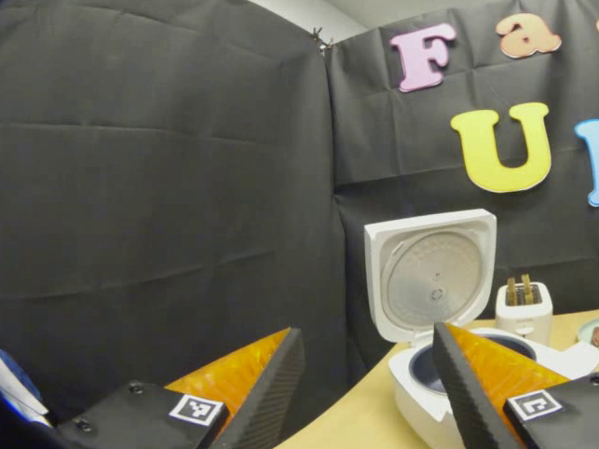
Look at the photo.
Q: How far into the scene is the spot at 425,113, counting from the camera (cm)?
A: 99.6 centimetres
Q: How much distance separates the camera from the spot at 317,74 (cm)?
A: 127.1 centimetres
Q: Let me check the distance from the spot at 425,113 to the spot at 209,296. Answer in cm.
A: 105.4 centimetres
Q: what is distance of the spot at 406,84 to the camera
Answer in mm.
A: 1055 millimetres
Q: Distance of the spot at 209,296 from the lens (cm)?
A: 81.9 centimetres
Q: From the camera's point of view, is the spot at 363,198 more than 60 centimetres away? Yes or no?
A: Yes
